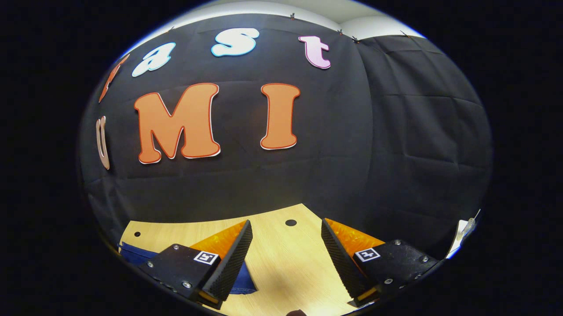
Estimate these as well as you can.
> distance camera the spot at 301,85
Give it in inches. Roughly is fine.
21in.
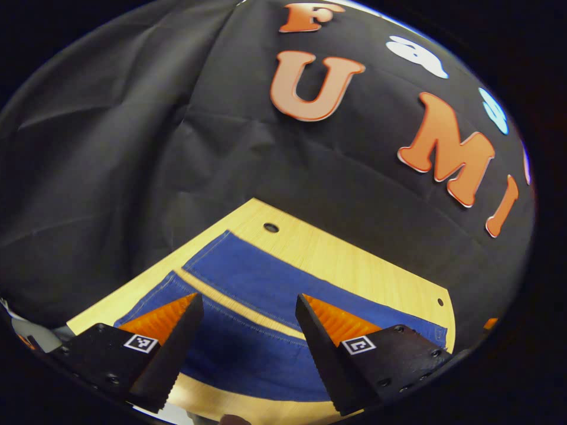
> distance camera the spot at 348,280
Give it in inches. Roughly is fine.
21in.
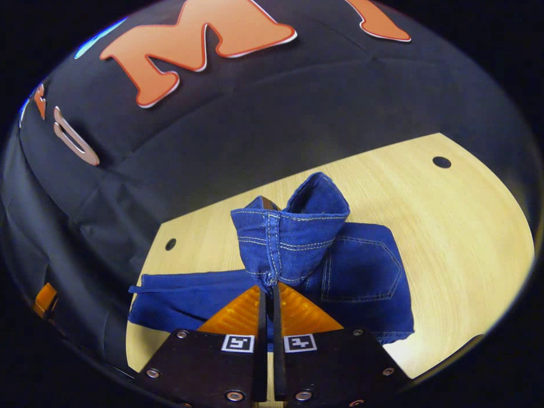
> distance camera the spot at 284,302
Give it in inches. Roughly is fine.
4in.
